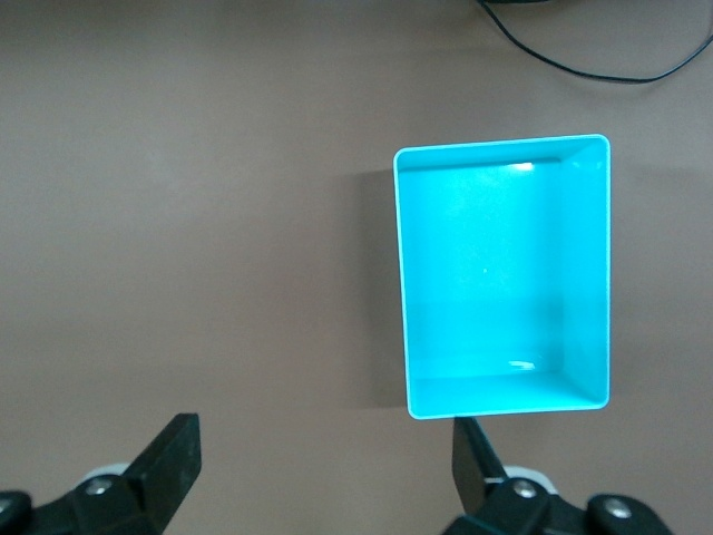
the box real width: 256 mm.
range to the box: 596 mm.
